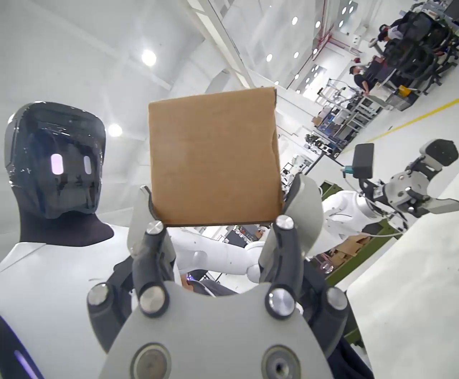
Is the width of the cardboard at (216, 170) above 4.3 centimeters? Yes
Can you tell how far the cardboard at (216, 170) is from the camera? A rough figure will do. Approx. 10 centimeters
